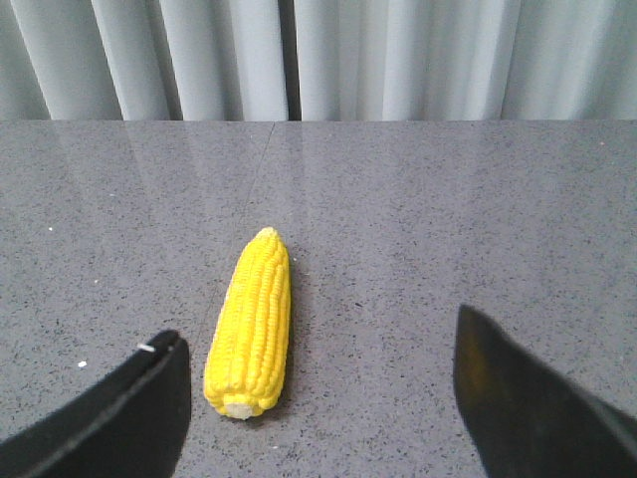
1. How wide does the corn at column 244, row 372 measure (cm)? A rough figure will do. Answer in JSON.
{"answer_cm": 5}
